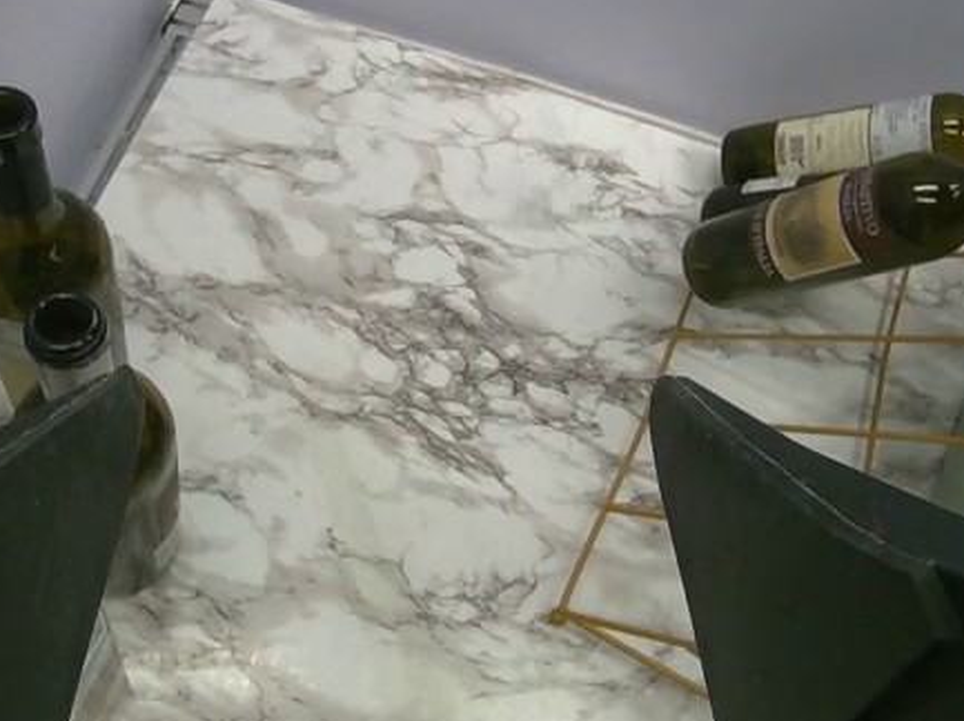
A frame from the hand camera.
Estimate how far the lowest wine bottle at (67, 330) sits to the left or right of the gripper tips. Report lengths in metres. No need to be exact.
0.13 metres left.
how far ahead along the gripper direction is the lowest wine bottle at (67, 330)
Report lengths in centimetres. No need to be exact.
11 centimetres.
